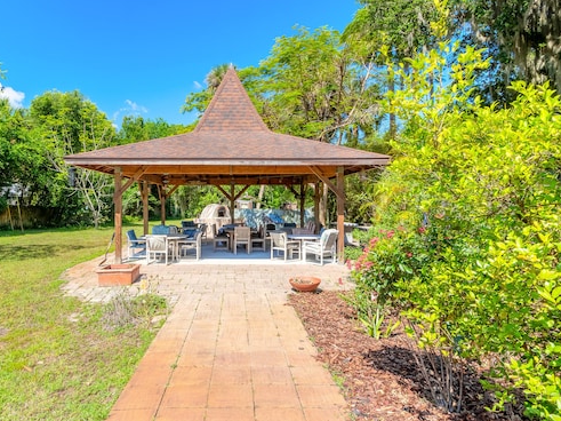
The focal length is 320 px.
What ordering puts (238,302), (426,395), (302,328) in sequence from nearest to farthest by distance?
1. (426,395)
2. (302,328)
3. (238,302)

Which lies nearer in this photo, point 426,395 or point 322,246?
point 426,395

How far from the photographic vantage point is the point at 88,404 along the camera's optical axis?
9.70ft

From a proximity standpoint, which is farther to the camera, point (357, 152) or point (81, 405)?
point (357, 152)

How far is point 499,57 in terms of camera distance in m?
15.5

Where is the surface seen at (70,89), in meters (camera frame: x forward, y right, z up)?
(24.95, -17.72, 10.15)

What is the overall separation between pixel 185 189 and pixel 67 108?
11.5 metres

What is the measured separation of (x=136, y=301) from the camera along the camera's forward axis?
5.76 m

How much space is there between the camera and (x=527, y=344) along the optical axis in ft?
6.54

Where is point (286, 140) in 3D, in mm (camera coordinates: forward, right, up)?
(10984, 142, 2422)

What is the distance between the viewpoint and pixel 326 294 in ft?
22.4

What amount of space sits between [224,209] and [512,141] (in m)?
20.4

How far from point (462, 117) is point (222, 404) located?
319 cm

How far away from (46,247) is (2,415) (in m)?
12.7

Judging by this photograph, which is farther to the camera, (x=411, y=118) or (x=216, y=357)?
(x=216, y=357)

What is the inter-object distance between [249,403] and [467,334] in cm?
196

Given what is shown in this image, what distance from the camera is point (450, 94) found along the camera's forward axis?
2.43 metres

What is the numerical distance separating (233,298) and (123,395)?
3370 millimetres

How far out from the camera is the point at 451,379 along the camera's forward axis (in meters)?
3.36

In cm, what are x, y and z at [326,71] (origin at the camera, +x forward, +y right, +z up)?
(1573, 215, 680)

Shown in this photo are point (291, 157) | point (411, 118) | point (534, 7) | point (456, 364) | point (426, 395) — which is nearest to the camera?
point (411, 118)

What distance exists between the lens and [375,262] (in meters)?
3.56

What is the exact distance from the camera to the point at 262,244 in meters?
12.3
